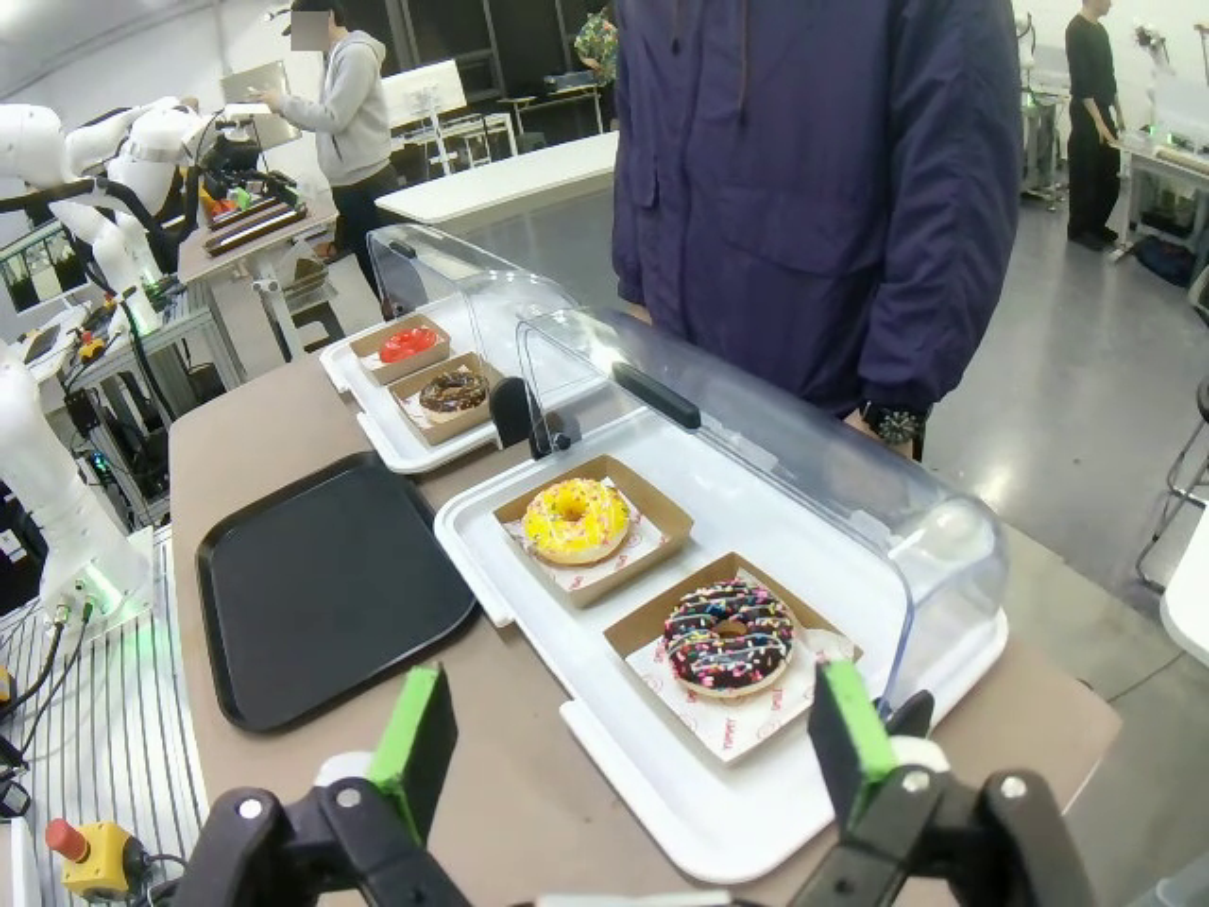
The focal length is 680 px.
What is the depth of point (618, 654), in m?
0.505
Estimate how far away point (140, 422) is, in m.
2.316
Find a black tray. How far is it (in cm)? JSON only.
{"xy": [329, 581], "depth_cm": 62.8}
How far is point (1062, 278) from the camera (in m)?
2.748
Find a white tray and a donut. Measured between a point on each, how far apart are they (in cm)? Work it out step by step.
White tray: at (728, 822), depth: about 38.3 cm
Donut: at (728, 637), depth: about 45.8 cm
Difference across the image: about 10.5 cm
Depth difference = 45.8 - 38.3 = 7.5 cm
Straight-line distance = sqrt(difference across the image^2 + depth difference^2) = sqrt(10.5^2 + 7.5^2) = 12.9 cm
